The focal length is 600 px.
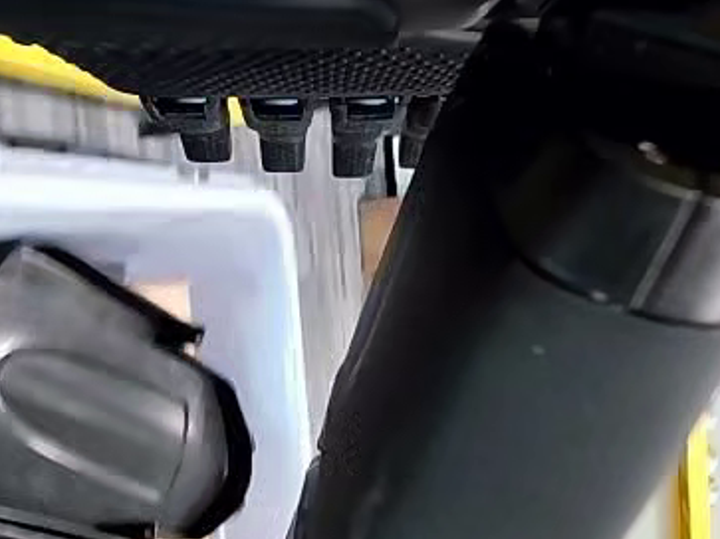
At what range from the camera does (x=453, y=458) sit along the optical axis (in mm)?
72

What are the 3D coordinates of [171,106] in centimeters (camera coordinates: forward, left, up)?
(12.1, 4.0, 3.4)

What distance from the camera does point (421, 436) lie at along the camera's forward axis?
72mm

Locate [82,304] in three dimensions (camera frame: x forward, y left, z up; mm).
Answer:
(364, 171, -22)

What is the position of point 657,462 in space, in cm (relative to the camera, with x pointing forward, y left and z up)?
(7.2, -3.3, -2.2)

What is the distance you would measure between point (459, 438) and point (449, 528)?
0.53 inches

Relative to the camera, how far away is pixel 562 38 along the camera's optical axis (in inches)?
2.24

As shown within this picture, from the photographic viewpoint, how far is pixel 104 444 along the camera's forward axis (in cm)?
38.6

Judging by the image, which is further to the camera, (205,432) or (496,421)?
(205,432)

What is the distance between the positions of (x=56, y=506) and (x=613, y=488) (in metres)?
0.369

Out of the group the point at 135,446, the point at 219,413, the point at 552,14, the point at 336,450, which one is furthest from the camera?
the point at 219,413

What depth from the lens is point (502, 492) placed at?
2.89 inches

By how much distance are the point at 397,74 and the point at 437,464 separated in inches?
2.08

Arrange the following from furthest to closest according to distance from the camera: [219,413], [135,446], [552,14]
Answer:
[219,413]
[135,446]
[552,14]

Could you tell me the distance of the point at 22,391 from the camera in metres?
0.334

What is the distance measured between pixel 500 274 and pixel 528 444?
0.069ft

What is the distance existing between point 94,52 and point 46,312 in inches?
12.10

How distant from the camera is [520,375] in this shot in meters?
0.066

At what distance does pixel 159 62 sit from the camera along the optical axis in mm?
83

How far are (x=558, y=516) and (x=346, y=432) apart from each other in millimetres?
27

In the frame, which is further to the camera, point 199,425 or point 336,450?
point 199,425

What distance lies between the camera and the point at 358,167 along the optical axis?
0.159 m

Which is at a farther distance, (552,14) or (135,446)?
(135,446)
